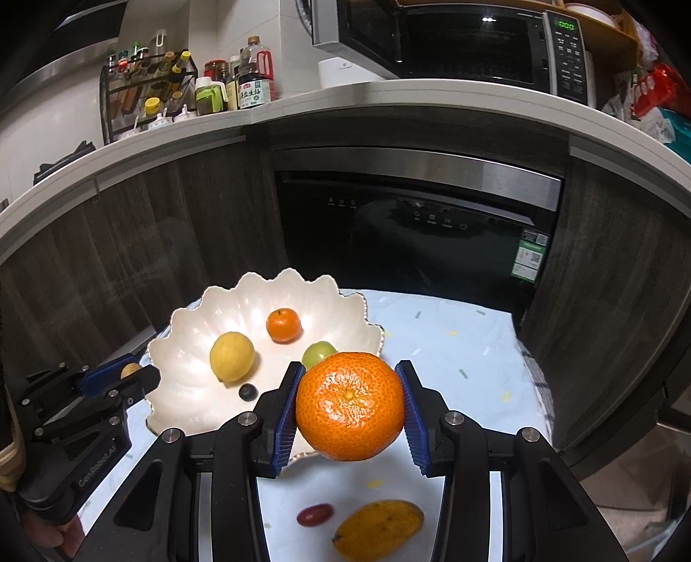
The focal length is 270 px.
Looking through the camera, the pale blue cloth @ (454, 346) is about 32.9 centimeters away.
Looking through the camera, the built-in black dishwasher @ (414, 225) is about 44.6 centimeters away.
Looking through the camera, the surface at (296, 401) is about 9.3 centimeters away.
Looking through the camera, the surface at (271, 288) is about 37.1 centimeters away.
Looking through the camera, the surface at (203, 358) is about 31.5 centimeters away.
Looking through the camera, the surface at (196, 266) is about 53.2 centimeters away.
